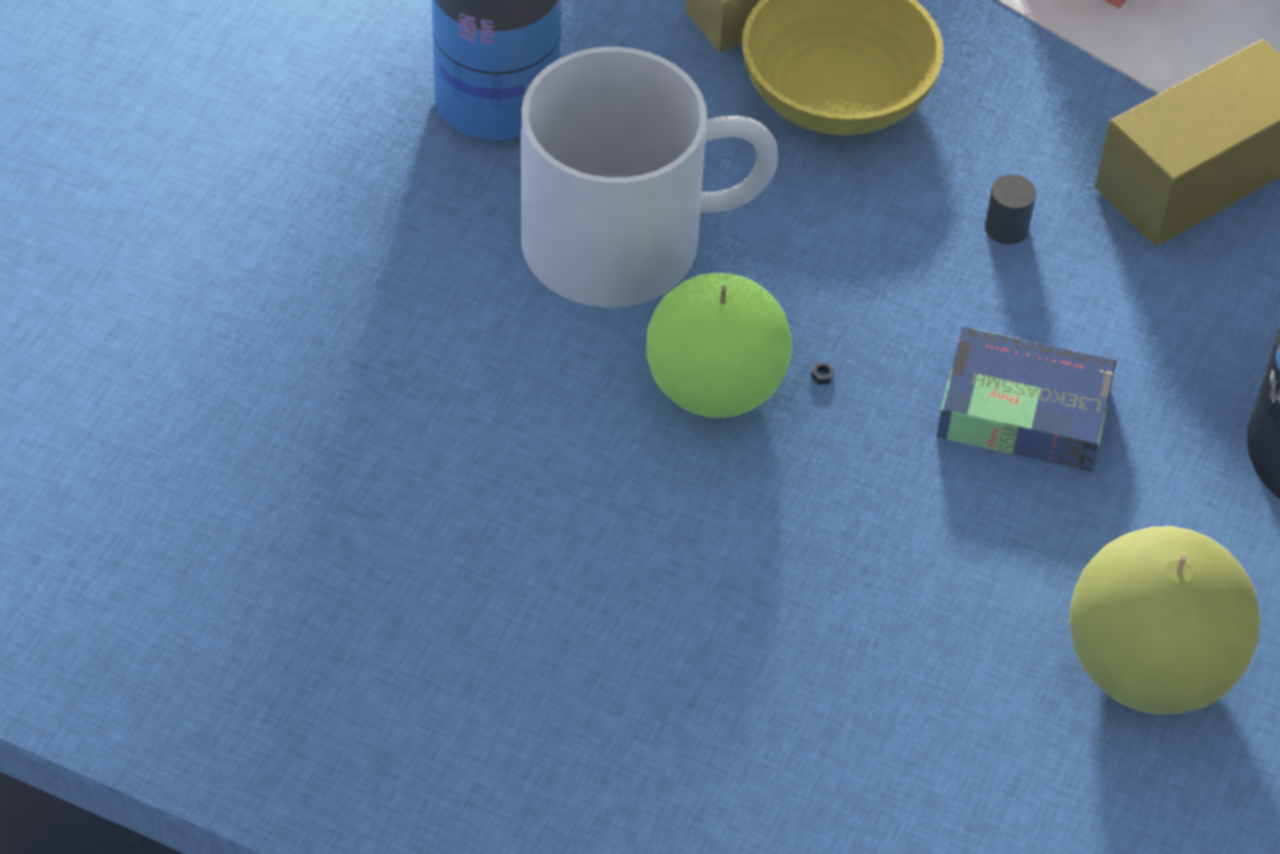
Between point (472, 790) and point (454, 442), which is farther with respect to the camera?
point (454, 442)

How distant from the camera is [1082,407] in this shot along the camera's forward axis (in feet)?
4.628

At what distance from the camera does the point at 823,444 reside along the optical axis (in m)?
1.420

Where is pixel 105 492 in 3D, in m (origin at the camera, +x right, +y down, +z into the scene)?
(-0.242, 0.030, 1.389)

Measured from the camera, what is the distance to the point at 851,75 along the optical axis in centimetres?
155.7

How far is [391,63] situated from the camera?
1557 mm

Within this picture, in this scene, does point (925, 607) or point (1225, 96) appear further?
point (1225, 96)

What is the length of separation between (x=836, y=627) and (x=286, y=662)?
0.243 meters

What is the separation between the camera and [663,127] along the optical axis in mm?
1473

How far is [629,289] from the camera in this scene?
1.456 meters

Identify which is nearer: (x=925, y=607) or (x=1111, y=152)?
(x=925, y=607)

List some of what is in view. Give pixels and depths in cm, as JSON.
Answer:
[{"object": "bowl", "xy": [842, 61], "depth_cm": 156.3}, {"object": "cap", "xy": [1010, 209], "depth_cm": 147.7}]

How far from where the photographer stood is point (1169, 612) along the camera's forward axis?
4.209ft

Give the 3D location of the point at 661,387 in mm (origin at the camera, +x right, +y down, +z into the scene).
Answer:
(10, -18, 1408)

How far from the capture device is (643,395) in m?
1.433

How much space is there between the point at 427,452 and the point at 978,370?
25.8 cm

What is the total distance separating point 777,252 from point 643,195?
109 millimetres

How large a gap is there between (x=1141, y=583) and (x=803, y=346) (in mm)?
236
